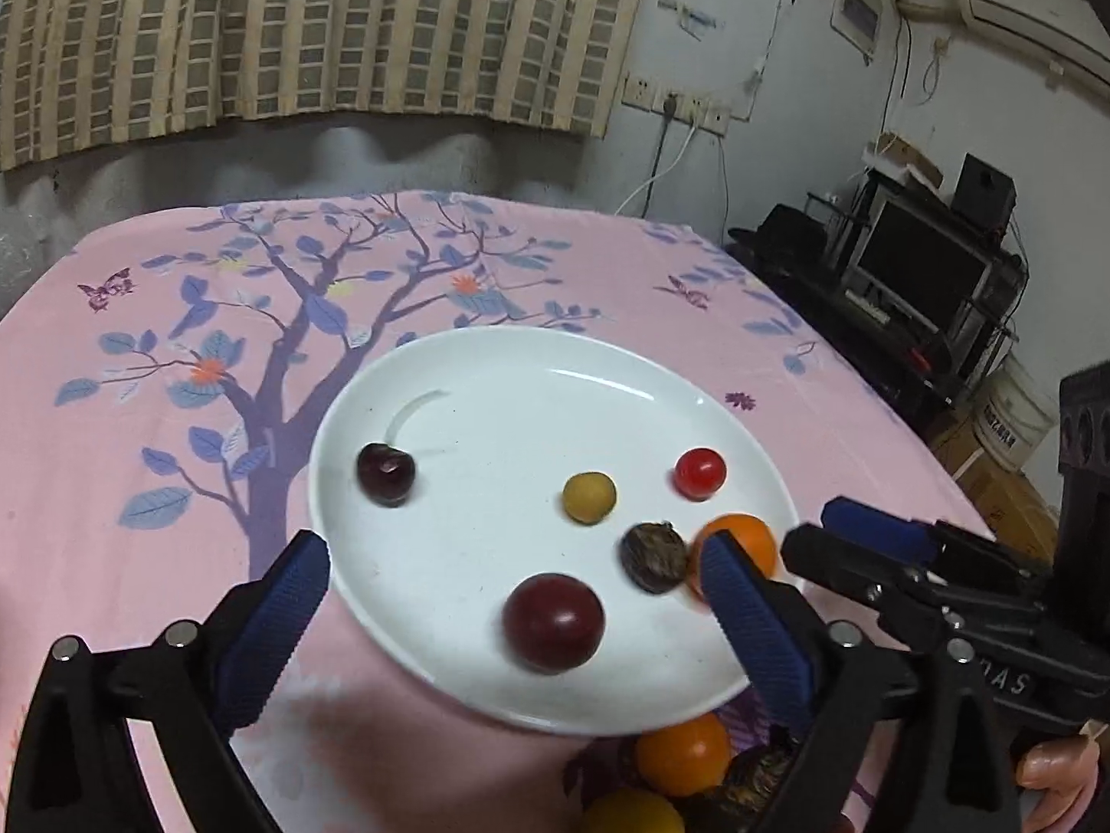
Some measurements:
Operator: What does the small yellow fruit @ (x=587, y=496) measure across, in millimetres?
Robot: 28 millimetres
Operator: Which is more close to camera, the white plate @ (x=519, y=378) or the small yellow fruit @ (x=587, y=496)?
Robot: the small yellow fruit
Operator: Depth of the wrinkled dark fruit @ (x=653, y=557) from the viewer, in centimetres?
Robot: 20 centimetres
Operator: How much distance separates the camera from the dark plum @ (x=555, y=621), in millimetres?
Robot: 151 millimetres
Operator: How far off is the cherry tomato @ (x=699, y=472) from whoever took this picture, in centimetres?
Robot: 25 centimetres
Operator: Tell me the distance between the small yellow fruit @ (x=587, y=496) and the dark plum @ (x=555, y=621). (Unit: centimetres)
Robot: 8 centimetres
